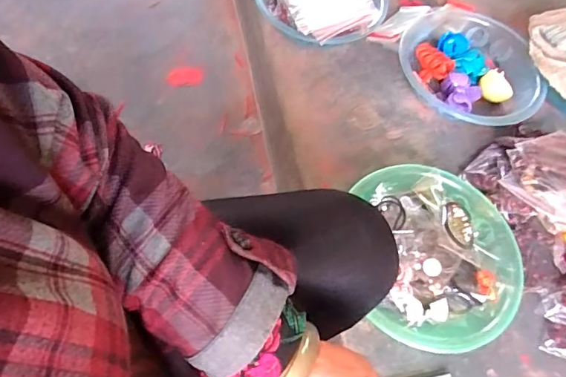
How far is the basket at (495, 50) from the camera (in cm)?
81.1
